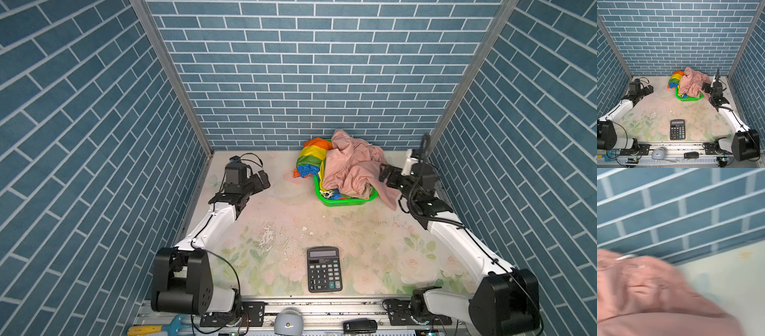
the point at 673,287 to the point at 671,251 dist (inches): 6.3
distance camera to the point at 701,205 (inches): 18.5
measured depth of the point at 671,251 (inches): 20.4
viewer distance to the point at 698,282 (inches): 18.4
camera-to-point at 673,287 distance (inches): 14.5
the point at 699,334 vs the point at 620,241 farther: point at 620,241
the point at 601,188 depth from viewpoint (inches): 15.1
